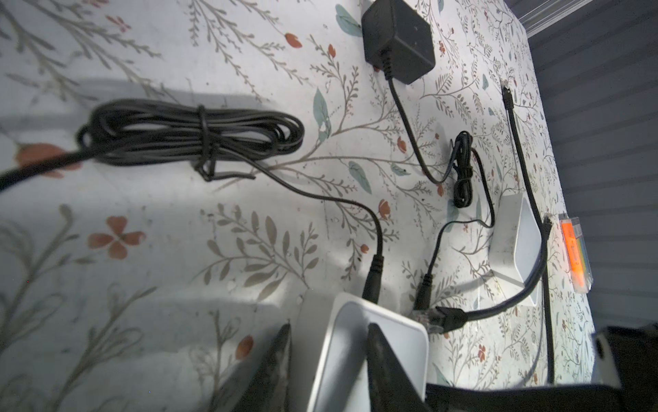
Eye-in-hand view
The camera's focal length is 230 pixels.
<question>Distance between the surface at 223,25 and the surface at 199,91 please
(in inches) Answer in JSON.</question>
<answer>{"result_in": 1.3}</answer>
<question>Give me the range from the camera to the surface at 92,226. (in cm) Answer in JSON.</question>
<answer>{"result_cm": 6.9}</answer>
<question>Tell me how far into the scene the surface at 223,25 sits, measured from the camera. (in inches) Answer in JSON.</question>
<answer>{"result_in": 4.0}</answer>
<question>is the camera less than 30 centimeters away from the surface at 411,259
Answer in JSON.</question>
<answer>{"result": true}</answer>
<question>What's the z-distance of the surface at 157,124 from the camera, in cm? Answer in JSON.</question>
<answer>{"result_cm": 8.1}</answer>
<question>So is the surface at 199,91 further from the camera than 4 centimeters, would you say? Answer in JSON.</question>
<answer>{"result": true}</answer>
